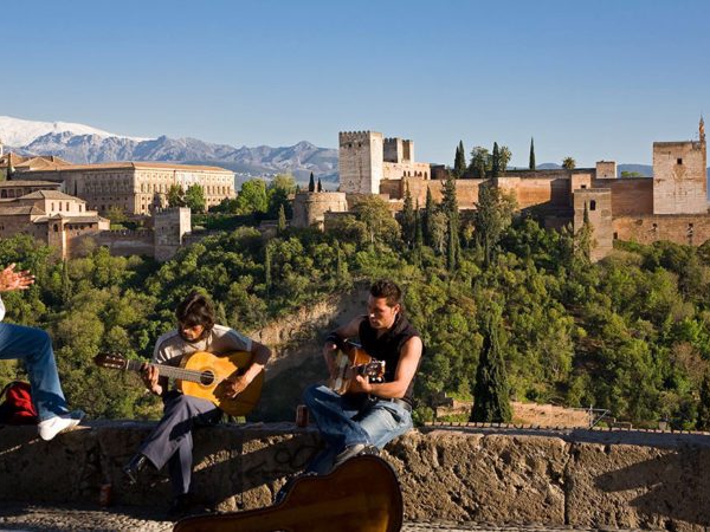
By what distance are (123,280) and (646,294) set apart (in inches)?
856

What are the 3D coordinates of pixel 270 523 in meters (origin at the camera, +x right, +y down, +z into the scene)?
(-0.39, 1.20, 4.82)

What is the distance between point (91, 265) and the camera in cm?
4564

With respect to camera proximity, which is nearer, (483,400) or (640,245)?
(483,400)

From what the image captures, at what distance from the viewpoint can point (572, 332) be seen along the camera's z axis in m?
36.5

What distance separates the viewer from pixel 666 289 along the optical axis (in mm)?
38519

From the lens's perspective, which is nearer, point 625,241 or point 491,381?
point 491,381

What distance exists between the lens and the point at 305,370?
120 feet

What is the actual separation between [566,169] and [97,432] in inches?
1699

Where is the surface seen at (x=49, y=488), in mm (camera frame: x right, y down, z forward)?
(-1838, 1341, 6220)

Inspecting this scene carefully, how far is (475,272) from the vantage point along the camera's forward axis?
38.9m

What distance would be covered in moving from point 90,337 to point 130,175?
90.6 ft

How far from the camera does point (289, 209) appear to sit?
47968mm

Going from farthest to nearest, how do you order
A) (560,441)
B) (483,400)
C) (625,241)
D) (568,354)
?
(625,241)
(568,354)
(483,400)
(560,441)

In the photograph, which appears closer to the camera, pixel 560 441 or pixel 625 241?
pixel 560 441

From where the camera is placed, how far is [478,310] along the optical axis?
37.2 meters

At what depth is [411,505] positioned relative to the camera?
5.83 meters

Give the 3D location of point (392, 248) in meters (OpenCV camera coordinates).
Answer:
(1.47, -0.68, 40.68)

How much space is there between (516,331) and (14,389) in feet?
102

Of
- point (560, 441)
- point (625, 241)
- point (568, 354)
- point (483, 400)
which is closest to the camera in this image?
point (560, 441)

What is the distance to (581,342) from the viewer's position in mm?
36397

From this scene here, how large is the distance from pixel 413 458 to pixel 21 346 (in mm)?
2393

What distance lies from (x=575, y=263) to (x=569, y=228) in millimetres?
1810
